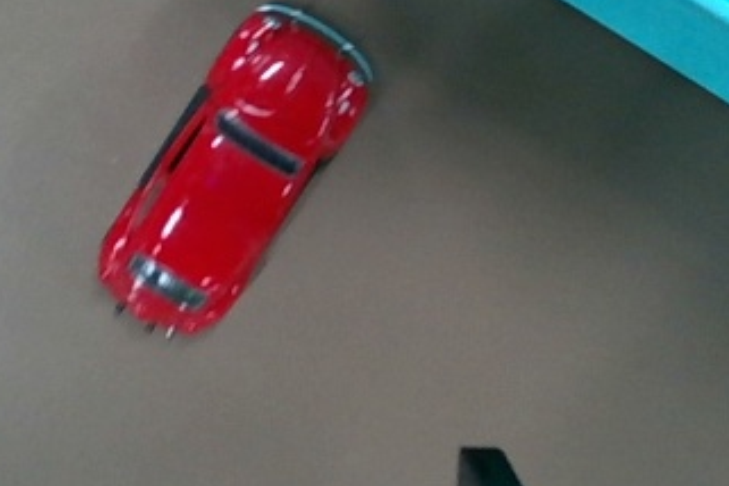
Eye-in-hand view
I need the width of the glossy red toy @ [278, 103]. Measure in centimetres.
4.5 centimetres.
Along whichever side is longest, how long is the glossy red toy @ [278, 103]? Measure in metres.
0.112 metres.
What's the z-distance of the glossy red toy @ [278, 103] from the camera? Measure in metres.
0.271 metres.
